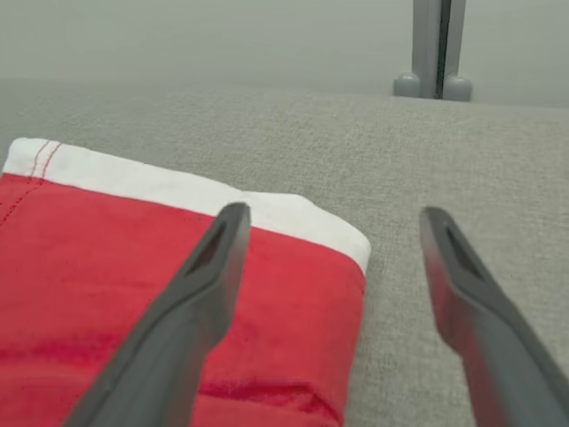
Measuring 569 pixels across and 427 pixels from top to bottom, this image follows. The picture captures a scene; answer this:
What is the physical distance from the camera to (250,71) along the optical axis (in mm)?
669

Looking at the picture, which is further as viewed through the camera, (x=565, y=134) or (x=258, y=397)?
(x=565, y=134)

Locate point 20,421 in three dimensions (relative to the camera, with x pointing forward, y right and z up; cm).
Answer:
(12.7, -7.2, -5.7)

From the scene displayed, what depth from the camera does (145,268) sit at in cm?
15.2

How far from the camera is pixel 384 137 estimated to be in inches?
10.82

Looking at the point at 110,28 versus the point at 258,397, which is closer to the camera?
the point at 258,397

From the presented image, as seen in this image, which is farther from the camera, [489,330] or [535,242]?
[535,242]

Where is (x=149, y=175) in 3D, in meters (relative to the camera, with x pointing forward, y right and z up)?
(0.185, -0.055, 0.016)

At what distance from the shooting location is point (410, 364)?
15.9 centimetres

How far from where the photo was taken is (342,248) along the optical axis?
170mm

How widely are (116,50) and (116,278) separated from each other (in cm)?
71.0

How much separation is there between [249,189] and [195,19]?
49.4 cm

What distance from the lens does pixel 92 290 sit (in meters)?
0.147

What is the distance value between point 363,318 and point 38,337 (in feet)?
0.370

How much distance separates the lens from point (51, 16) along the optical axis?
755mm

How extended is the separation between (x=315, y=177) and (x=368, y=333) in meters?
0.105

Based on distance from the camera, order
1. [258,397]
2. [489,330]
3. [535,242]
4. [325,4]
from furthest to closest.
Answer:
1. [325,4]
2. [535,242]
3. [258,397]
4. [489,330]

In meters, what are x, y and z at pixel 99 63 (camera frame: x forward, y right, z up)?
(0.789, -0.326, 0.267)

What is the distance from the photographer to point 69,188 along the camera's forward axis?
178 mm

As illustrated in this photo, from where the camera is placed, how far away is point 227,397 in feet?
0.407

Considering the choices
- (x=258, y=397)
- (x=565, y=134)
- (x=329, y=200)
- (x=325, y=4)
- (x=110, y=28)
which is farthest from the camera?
(x=110, y=28)

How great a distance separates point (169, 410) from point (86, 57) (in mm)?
858

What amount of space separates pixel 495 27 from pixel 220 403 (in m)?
0.532
